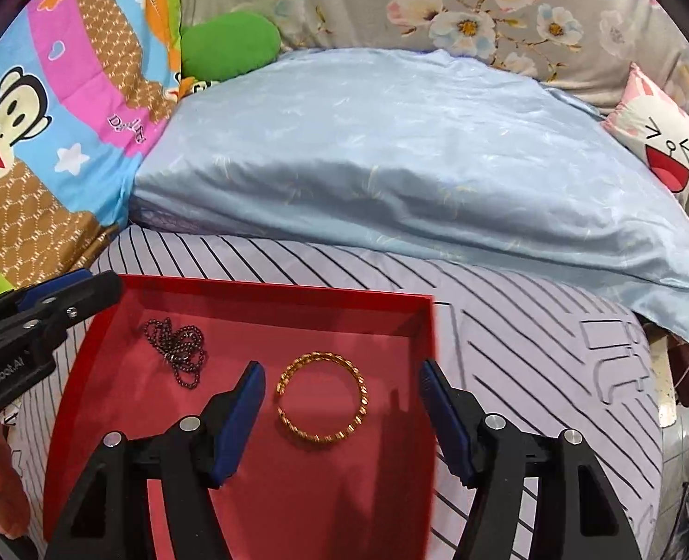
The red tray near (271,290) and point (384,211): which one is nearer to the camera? The red tray near (271,290).
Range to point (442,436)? 80 millimetres.
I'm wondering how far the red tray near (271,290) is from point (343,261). 83 millimetres.
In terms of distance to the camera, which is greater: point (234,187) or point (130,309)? Point (234,187).
